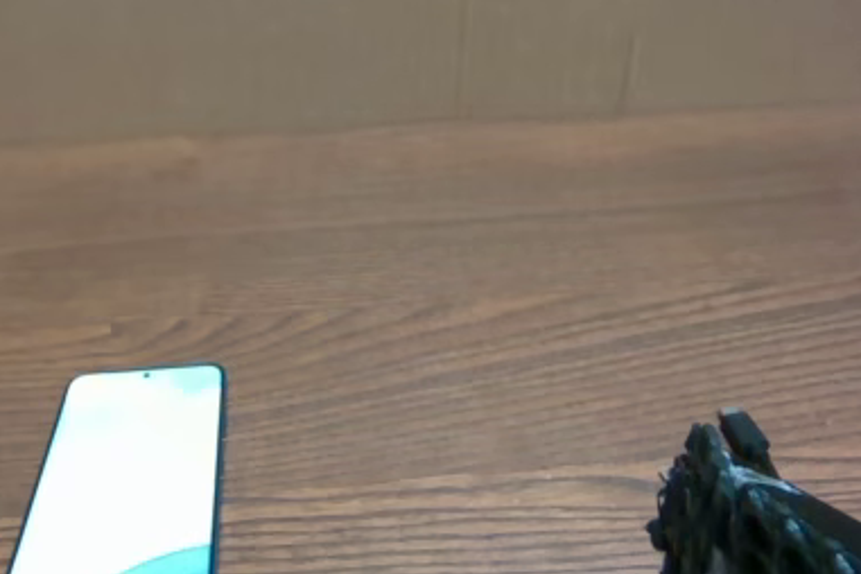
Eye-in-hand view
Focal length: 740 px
For the gripper to line up with the phone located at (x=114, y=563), what vertical move in the tool frame is needed?
Answer:
down 161 millimeters
Which side of the fingers is the phone on, and how far over?
Answer:
left 79 millimeters
How far does the camera sit from the phone?
Answer:
269 millimeters
